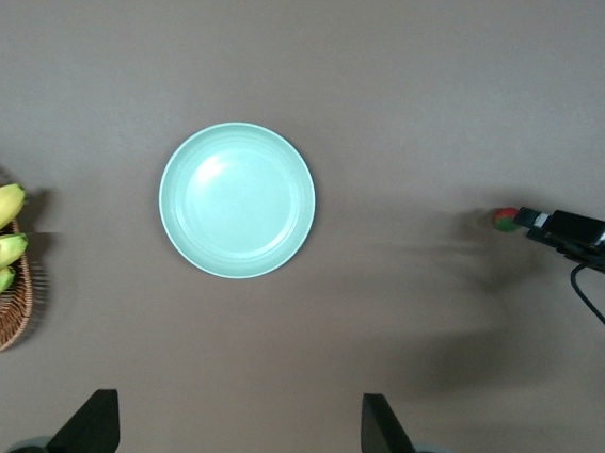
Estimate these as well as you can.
Prompt: you're the gripper. is the mint-green plate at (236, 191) less than 53 cm from your fingertips?
Response: yes

